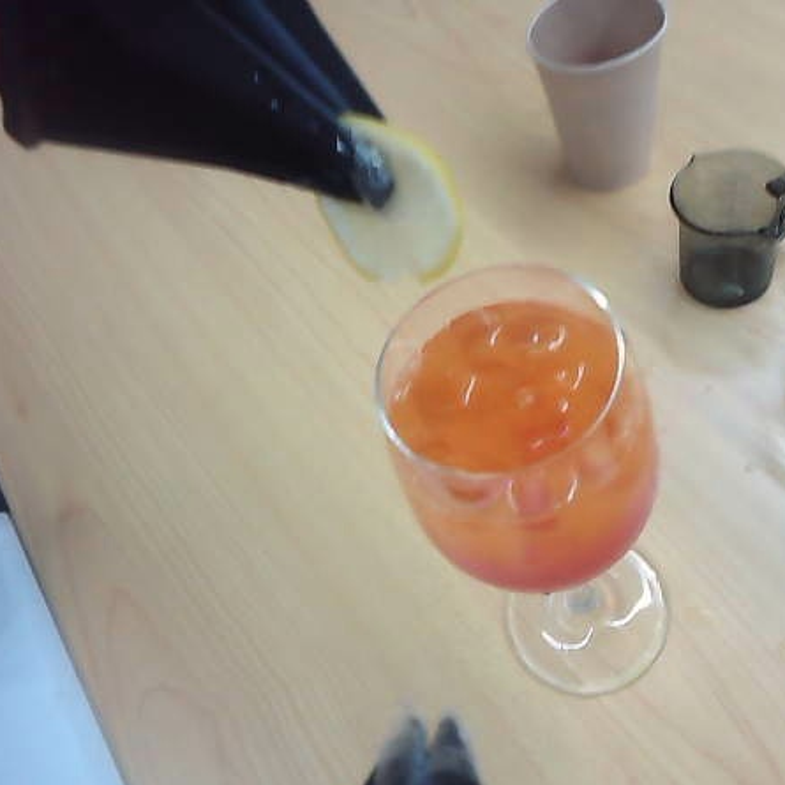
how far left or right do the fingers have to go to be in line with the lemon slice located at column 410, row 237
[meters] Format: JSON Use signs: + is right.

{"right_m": -0.018}

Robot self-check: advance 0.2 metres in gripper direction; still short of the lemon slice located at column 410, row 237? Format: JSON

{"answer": false}

